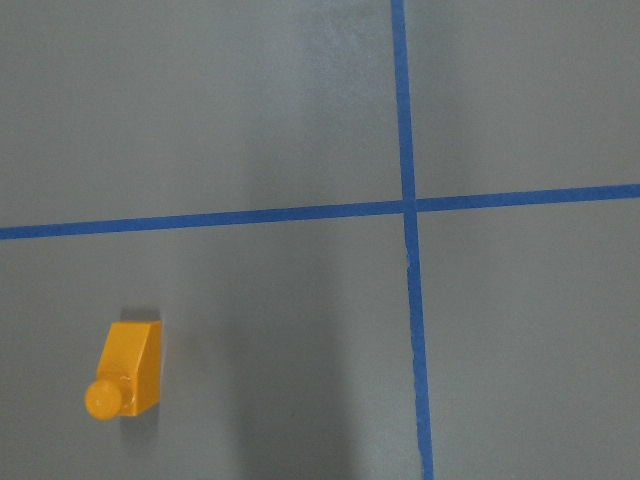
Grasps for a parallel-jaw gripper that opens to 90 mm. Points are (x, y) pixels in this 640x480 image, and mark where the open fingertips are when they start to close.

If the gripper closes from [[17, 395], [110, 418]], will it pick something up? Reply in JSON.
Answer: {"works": false, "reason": "finger_hits_object"}

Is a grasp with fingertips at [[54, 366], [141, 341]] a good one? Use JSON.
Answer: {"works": false, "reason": "slips"}

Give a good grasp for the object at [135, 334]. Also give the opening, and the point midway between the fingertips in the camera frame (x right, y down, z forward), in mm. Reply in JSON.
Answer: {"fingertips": [[81, 380], [172, 362]], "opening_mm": 71, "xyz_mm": [-142, 97, 337]}

